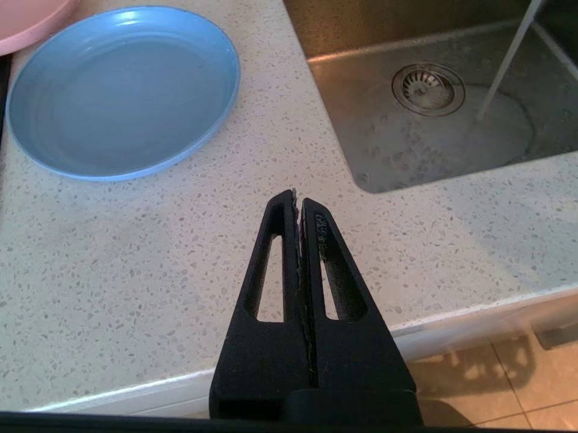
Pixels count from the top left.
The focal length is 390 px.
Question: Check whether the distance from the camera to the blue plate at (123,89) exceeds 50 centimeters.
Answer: no

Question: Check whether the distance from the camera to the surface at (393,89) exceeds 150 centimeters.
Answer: no

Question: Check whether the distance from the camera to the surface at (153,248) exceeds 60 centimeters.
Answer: no

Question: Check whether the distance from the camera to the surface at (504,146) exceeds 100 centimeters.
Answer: no

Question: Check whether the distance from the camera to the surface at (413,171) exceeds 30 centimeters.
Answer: yes

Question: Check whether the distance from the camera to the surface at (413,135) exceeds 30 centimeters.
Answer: yes

